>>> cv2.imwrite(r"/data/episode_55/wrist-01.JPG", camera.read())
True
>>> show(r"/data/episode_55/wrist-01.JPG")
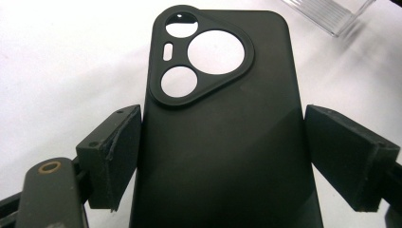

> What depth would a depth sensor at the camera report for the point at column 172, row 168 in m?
0.084 metres.
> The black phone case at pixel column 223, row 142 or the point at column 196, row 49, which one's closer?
The black phone case at pixel column 223, row 142.
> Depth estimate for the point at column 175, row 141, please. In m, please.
0.088 metres.
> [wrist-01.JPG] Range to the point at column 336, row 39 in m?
0.296 metres.
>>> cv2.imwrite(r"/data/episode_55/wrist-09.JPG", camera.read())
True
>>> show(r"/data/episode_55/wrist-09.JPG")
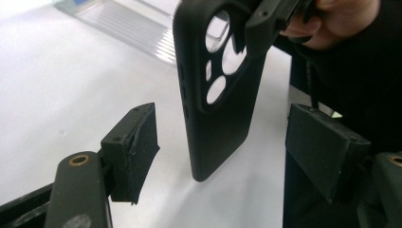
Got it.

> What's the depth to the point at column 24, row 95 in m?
0.212 metres.
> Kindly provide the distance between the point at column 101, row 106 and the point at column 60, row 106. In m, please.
0.040 metres.
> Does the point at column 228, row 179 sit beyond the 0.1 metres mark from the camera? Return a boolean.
True
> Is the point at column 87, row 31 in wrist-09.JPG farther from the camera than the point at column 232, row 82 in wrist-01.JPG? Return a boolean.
True
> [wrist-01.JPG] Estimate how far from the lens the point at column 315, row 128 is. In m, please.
0.084 metres.
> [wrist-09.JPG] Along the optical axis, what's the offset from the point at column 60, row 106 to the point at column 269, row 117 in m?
0.106 metres.
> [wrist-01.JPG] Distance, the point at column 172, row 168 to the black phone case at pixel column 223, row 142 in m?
0.023 metres.
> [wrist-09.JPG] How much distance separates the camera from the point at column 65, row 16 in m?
0.303 metres.
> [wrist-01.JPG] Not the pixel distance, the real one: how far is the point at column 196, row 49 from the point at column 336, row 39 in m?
0.216 metres.
